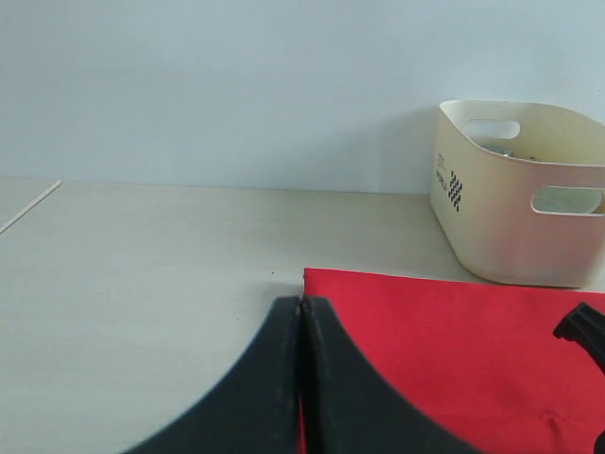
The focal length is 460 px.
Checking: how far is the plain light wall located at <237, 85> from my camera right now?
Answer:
Its depth is about 61.7 cm.
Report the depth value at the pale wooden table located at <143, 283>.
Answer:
About 48.3 cm.
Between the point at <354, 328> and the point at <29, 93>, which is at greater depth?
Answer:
The point at <29, 93> lies farther out.
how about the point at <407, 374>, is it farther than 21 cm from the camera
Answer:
Yes
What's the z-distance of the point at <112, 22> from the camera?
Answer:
The point at <112, 22> sits about 58.0 cm away.
